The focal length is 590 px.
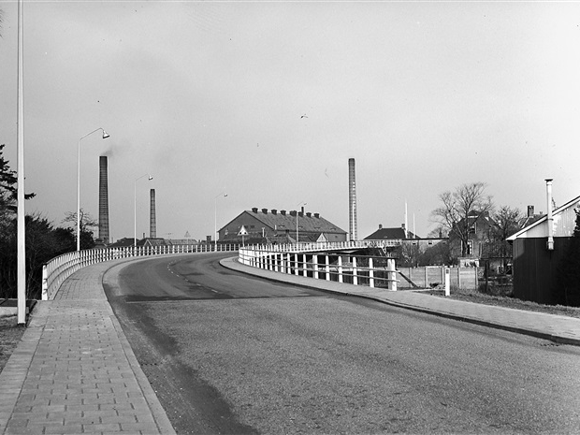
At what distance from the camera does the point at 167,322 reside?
12991 mm

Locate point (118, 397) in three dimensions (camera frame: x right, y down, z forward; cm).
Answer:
(-193, 202, 664)

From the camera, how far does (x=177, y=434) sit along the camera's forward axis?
5.60 meters

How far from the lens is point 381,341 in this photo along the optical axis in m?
10.3

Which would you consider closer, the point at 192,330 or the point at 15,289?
the point at 192,330

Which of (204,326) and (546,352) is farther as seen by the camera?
(204,326)

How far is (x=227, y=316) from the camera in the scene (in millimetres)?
13815

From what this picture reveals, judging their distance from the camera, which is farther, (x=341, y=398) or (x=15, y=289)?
(x=15, y=289)

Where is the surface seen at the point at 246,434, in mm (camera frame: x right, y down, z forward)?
(-411, 2049, 5602)

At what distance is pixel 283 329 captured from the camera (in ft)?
38.5

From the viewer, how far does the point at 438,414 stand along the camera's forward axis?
605cm

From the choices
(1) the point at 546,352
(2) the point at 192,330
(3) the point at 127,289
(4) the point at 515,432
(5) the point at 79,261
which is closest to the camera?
(4) the point at 515,432

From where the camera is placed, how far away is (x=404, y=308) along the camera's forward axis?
15.6m

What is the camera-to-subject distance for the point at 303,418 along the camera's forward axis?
6.03 meters

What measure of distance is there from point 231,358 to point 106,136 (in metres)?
33.4

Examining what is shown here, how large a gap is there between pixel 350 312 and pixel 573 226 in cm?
2348

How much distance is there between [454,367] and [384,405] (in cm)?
218

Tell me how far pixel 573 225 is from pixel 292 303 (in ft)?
74.9

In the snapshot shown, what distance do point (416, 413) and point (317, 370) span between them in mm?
2214

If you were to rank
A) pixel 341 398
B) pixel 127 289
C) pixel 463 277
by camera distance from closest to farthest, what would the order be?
pixel 341 398, pixel 127 289, pixel 463 277

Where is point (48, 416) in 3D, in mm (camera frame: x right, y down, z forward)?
(-2401, 1979, 5872)

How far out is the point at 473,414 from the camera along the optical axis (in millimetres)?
6026

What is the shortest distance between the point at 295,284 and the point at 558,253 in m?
16.6
